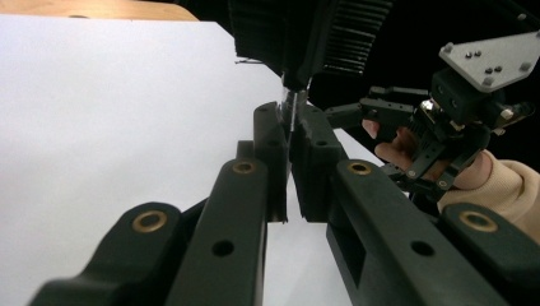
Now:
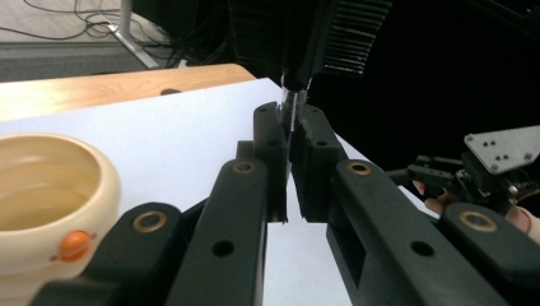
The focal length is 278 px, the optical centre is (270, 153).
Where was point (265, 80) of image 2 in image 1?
[212, 25]
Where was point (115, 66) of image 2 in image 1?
hidden
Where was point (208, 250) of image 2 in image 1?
on the gripper
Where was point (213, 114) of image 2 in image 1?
[135, 47]
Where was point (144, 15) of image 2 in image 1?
out of view
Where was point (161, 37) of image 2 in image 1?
out of view
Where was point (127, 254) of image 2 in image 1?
on the gripper
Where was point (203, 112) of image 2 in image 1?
[120, 43]
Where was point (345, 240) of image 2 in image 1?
on the gripper
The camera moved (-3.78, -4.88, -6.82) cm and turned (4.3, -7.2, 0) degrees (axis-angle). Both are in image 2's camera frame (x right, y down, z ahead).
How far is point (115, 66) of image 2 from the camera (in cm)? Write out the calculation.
In image 1: hidden, so can't triangulate
Depth by eye ≈ 162.4 cm
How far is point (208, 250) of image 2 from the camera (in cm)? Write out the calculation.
In image 1: it moves with the camera, so can't triangulate
Depth by eye ≈ 5.2 cm
